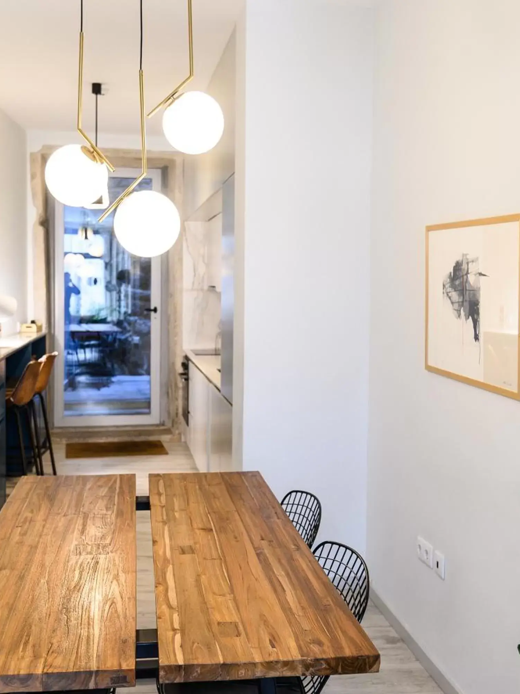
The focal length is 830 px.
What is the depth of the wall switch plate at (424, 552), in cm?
333.2
